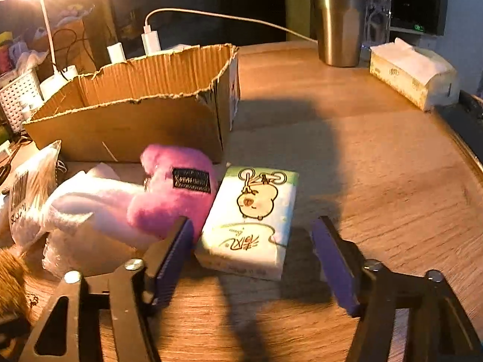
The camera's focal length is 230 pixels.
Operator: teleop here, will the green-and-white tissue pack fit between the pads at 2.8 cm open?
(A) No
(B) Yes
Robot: A
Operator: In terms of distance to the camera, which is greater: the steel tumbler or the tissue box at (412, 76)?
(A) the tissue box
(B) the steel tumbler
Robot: B
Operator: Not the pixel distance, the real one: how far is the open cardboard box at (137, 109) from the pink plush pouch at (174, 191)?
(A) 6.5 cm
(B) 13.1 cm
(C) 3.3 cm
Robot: A
